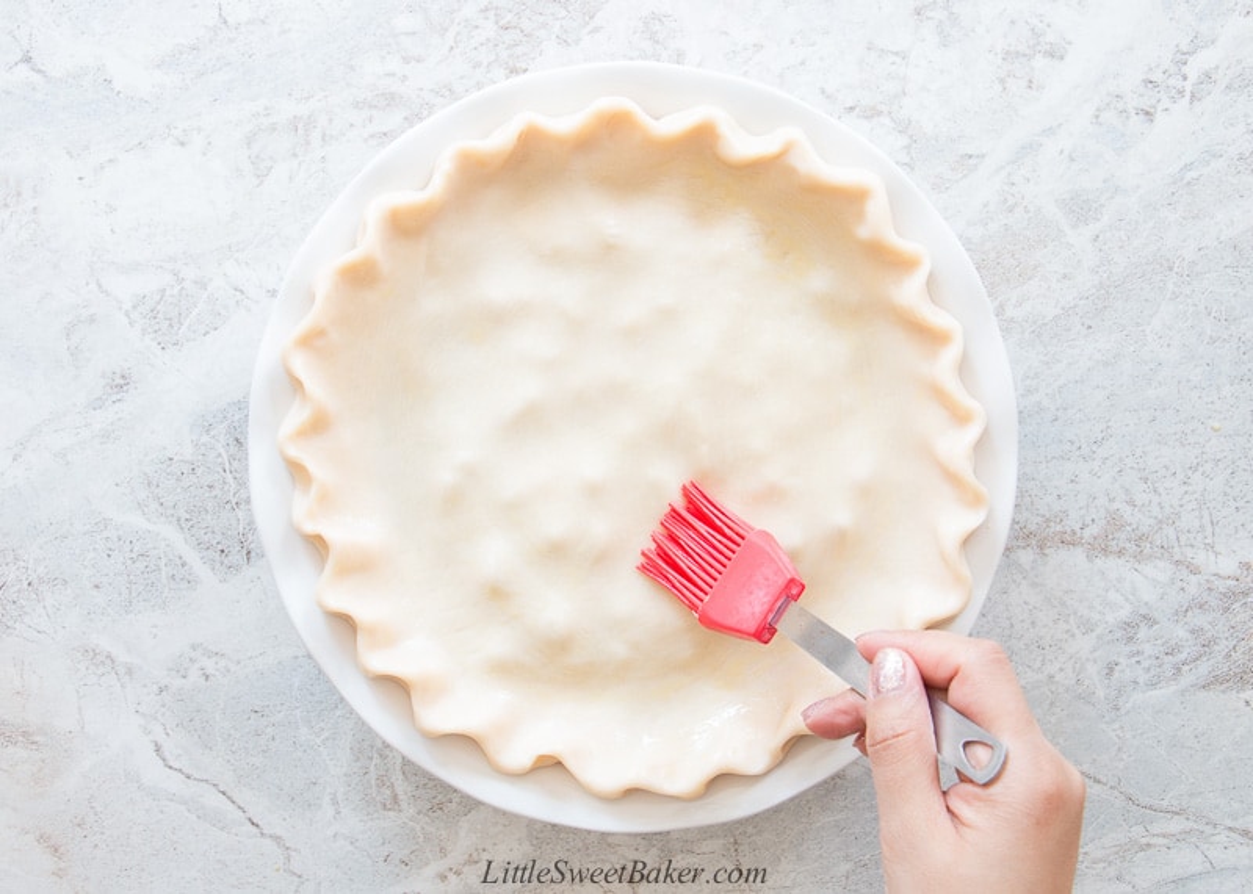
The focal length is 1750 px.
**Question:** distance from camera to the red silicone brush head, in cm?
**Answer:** 60.7

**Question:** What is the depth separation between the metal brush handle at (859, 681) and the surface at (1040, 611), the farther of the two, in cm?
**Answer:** 11.4

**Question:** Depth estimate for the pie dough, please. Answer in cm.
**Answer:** 62.5

